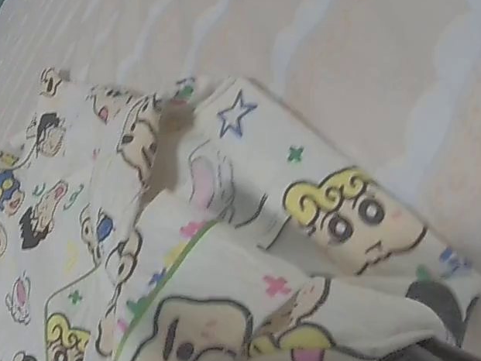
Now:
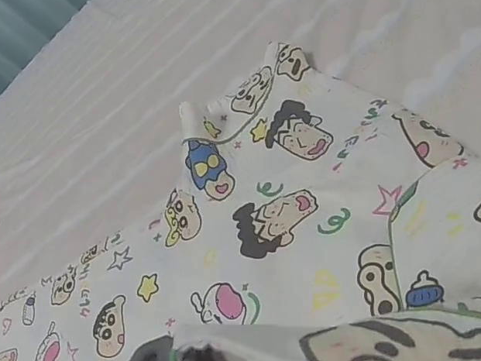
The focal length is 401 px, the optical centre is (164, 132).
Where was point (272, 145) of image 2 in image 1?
[38, 154]
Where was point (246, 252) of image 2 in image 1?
[26, 246]
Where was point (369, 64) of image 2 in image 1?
[99, 60]
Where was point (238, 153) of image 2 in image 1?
[28, 171]
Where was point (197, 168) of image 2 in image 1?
out of view
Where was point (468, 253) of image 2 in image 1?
[118, 181]
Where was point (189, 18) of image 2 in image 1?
[13, 73]
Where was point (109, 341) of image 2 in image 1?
out of view
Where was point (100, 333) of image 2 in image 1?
out of view
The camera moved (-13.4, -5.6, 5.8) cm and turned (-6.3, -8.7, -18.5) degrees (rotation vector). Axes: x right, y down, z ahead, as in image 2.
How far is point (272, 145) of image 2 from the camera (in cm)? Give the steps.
Same point in image 1: (38, 154)
Lens distortion: small
Corrected for the turn = (38, 154) rotated by (6.3, 8.7, 18.5) degrees = (107, 80)
Disparity in x = 107 - 272 = -165 px
Pixels from centre = 107 - 164 = -57 px
Depth = (focal length * move right - pixels from centre * move ahead) / disparity = (401 * (-13.4) - (-57) * 5.8) / (-165) = (-5373.4 - (-330.6)) / (-165) = -5042.8 / (-165) = 30.6 cm
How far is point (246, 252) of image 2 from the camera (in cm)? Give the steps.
Same point in image 1: (26, 246)
Lens distortion: too large to triangulate
Depth by eye ≈ 26.3 cm
